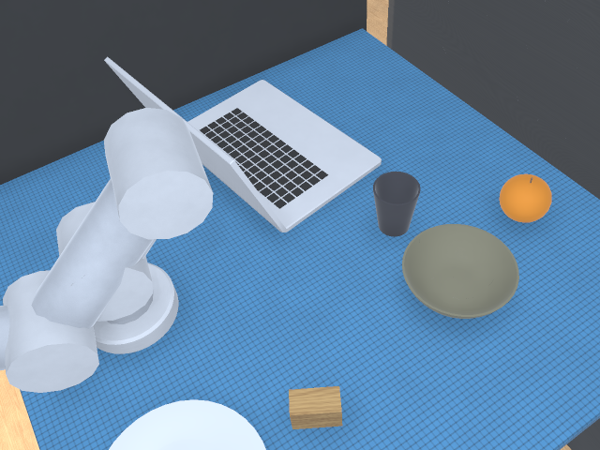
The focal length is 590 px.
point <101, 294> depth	722 millimetres
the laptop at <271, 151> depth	1066 millimetres
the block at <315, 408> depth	717 millimetres
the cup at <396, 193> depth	934 millimetres
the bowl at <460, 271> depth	880 millimetres
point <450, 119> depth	1106 millimetres
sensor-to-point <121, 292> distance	749 millimetres
